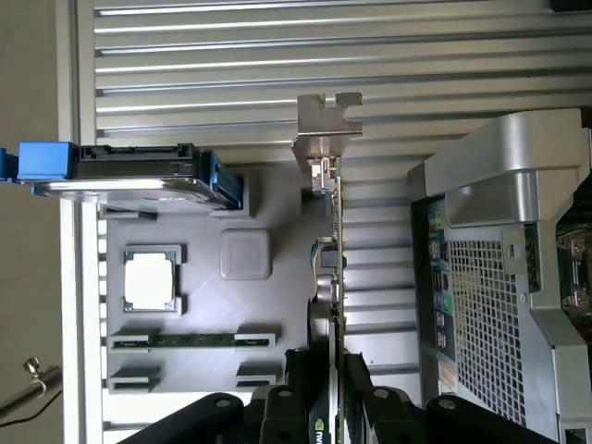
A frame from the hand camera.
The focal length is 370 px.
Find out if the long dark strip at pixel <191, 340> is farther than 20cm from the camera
Yes.
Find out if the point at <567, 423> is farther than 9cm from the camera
Yes.
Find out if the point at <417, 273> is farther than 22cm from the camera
Yes.
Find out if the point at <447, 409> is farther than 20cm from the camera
No.
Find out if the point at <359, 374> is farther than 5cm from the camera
Yes.
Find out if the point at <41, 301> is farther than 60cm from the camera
Yes.
